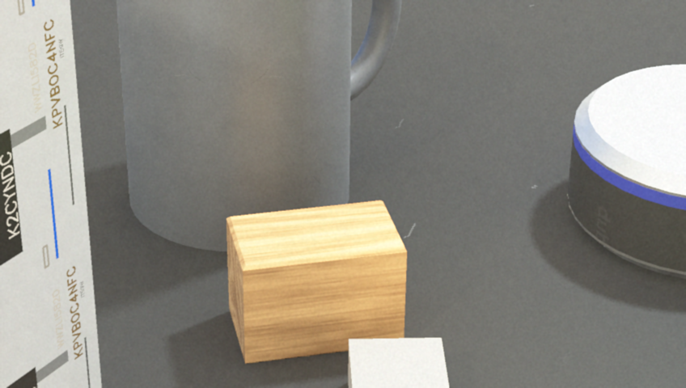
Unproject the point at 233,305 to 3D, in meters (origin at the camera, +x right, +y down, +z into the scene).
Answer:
(-0.031, 0.032, 0.464)

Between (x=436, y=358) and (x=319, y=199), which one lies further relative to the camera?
(x=319, y=199)

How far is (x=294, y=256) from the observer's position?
1.444 ft

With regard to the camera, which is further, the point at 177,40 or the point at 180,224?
the point at 180,224

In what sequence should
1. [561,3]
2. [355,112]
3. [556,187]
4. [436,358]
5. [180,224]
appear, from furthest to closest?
[561,3] > [355,112] > [556,187] > [180,224] > [436,358]

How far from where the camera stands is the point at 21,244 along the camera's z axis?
1.074ft

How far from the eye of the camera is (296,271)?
1.442 feet

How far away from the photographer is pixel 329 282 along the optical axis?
444 mm

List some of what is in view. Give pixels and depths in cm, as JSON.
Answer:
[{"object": "block", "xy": [315, 280], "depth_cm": 44.2}]

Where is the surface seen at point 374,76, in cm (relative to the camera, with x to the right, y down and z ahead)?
(1.1, -4.0, 55.3)

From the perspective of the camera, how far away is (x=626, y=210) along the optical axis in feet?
1.598

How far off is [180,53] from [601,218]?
13.7 centimetres

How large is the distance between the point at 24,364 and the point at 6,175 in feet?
0.148

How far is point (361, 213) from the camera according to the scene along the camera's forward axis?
460mm

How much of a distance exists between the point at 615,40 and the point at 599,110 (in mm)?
133

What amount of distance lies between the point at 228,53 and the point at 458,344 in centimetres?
10.6

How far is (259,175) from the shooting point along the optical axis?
48.9 centimetres

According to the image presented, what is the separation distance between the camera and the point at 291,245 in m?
0.445
